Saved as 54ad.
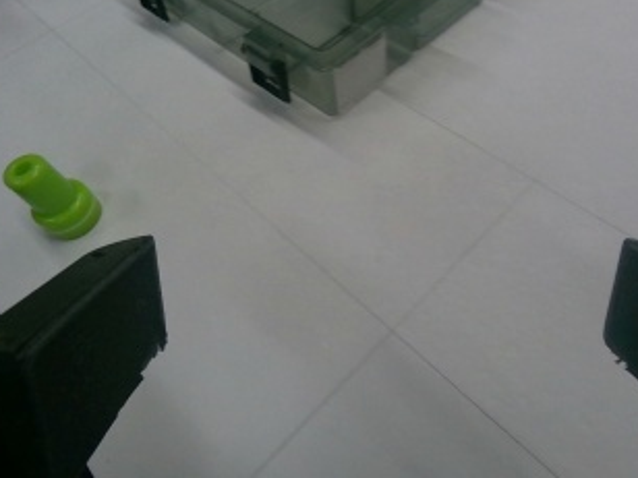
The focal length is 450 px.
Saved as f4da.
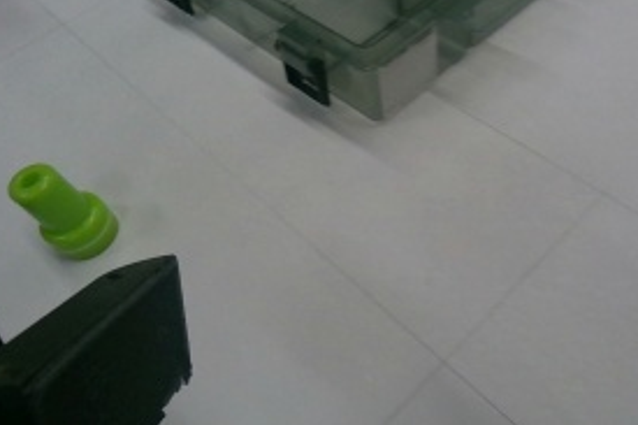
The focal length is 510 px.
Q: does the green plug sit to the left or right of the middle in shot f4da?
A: left
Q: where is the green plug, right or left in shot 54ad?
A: left
